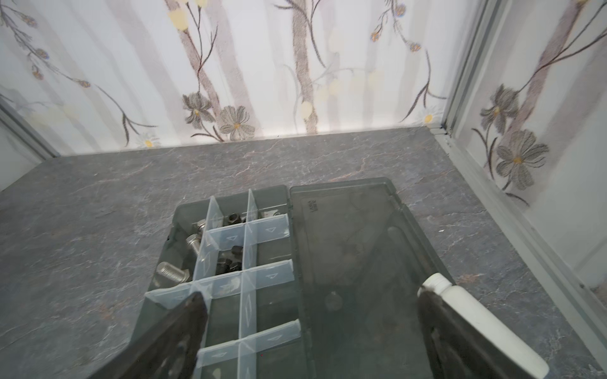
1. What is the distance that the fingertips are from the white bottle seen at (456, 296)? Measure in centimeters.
About 22.6 cm from the white bottle seen at (456, 296).
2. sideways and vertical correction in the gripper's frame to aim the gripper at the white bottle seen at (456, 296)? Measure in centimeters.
Aligning the claw with the white bottle seen at (456, 296) in the end effector's frame takes 16.3 cm to the right and 12.2 cm down.
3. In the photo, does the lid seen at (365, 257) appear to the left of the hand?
no
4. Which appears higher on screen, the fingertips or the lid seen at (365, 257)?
The lid seen at (365, 257) is higher in the camera image.
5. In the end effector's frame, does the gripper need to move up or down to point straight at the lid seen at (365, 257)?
In the gripper's own frame, the vertical direction toward the lid seen at (365, 257) is down.
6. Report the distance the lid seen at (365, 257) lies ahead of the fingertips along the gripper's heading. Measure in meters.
Looks like 0.188 m.
